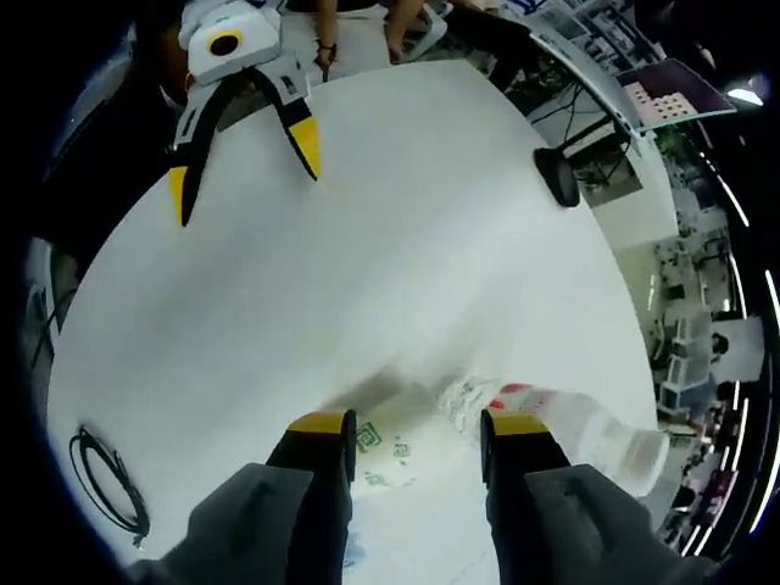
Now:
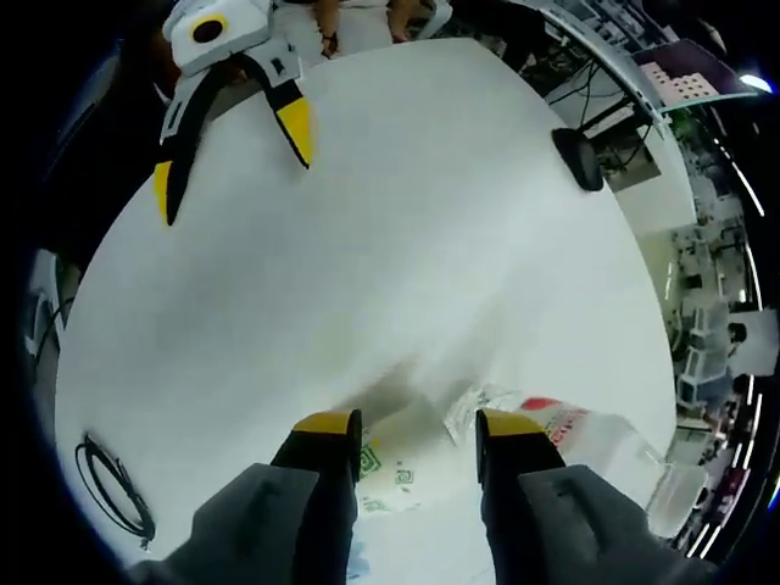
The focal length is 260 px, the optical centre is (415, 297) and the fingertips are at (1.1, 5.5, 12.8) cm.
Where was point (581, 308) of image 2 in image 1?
[559, 314]
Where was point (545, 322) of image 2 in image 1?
[524, 324]
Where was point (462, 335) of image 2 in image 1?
[448, 334]
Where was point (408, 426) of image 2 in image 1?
[403, 406]
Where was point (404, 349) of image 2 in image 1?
[395, 345]
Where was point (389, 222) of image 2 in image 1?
[384, 232]
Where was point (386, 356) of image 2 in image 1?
[377, 353]
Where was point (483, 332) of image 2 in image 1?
[468, 331]
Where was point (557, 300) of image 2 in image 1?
[536, 306]
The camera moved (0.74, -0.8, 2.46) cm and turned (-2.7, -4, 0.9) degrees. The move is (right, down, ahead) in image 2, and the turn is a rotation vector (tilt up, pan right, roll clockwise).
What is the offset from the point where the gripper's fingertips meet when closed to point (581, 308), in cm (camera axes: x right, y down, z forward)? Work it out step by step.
In image 1: (559, 314)
Lens distortion: too large to triangulate
Depth ≈ 25.7 cm
Right of the camera ≈ 19.3 cm
Down from the camera ≈ 1.3 cm
From the fingertips = (right, down, depth) − fingertips = (19.3, 1.3, 25.7) − (1.1, 5.5, 12.8) = (18.2, -4.2, 12.9) cm
Would the fingertips close on that exact spot? no
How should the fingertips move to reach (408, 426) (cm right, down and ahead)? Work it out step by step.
In image 1: (403, 406)
Lens distortion: too large to triangulate
Depth ≈ 13.0 cm
Right of the camera ≈ -0.4 cm
Down from the camera ≈ 7.1 cm
From the fingertips = (right, down, depth) − fingertips = (-0.4, 7.1, 13.0) − (1.1, 5.5, 12.8) = (-1.5, 1.6, 0.2) cm
Would the fingertips close on that exact spot? maybe
